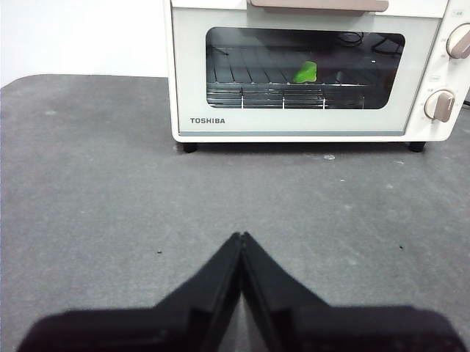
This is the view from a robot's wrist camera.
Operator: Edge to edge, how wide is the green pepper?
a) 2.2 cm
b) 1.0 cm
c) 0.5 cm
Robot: a)
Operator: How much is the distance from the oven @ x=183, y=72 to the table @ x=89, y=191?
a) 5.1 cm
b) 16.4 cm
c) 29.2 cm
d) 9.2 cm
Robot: b)
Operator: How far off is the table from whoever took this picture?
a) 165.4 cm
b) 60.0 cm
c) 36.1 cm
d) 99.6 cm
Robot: c)
